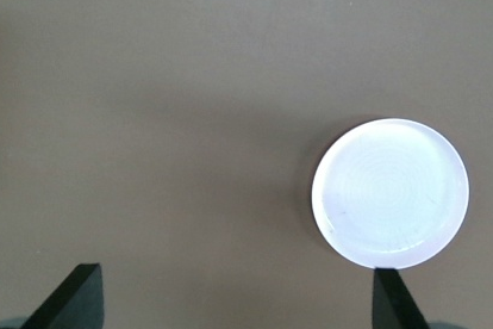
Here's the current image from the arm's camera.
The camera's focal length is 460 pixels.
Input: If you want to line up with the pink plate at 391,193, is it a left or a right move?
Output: Right
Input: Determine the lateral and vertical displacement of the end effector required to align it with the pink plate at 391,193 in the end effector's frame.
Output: Right: 16 centimetres; down: 9 centimetres
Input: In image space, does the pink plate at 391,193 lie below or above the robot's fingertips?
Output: Above
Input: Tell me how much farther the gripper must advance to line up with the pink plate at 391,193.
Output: 38 centimetres
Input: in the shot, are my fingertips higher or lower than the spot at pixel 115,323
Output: Higher
